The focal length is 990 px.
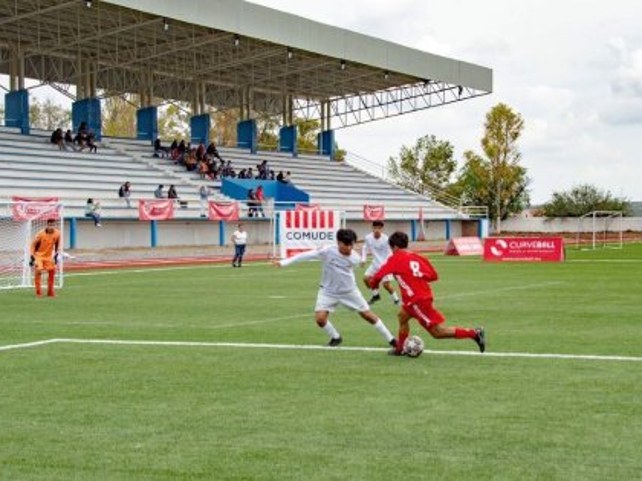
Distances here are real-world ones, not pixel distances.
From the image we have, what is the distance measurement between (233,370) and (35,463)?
4.19 meters

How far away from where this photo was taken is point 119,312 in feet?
60.0

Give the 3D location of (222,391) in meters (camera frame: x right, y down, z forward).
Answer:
(-0.95, 1.46, 9.52)

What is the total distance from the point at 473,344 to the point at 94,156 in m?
39.1

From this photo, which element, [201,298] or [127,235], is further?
[127,235]

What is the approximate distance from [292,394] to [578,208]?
70868 millimetres

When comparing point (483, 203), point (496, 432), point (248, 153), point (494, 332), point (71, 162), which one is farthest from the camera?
point (483, 203)

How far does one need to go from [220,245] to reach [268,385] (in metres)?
36.7

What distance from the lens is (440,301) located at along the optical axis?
19813mm

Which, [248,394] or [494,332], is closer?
[248,394]

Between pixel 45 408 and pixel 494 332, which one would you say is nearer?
pixel 45 408

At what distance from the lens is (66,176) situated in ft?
146

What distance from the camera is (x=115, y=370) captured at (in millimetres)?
10953

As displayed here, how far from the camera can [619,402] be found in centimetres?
868

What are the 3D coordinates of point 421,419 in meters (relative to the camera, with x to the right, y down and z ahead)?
(0.82, 1.47, 8.10)

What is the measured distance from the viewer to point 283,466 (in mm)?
6621

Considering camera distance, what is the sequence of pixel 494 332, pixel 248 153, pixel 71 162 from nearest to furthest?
pixel 494 332
pixel 71 162
pixel 248 153

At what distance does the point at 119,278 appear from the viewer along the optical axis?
29.6 metres

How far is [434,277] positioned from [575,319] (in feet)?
16.7

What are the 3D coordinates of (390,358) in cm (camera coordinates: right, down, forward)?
(83, 140, 1175)

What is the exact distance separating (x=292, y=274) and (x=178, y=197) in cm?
1761

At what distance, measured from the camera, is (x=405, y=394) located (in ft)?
30.4

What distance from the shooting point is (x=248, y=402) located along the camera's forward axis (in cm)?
893
